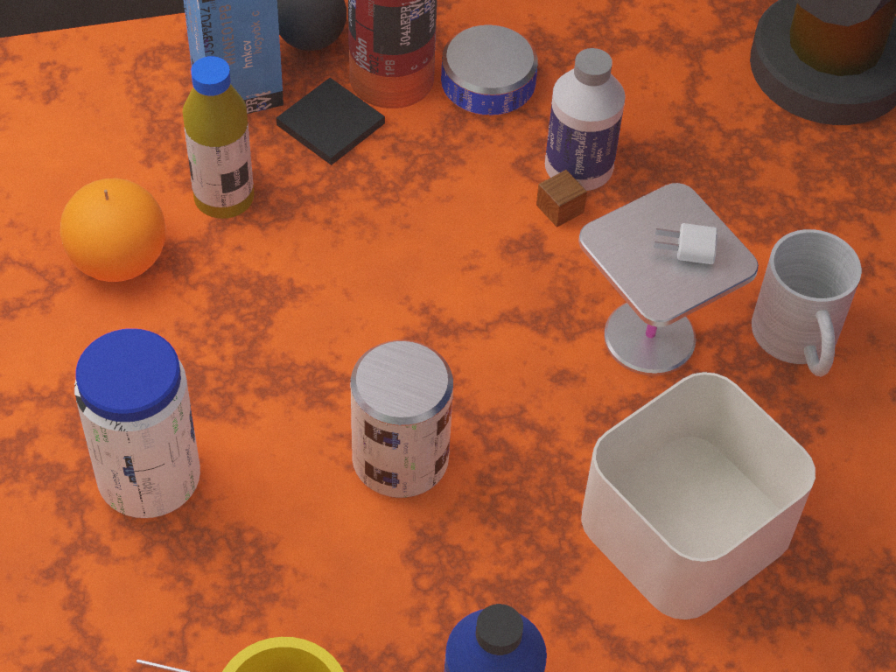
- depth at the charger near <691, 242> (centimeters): 133
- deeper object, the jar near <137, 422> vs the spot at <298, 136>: spot at <298, 136>
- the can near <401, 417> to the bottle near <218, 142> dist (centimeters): 31
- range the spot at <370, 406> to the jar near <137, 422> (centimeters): 16
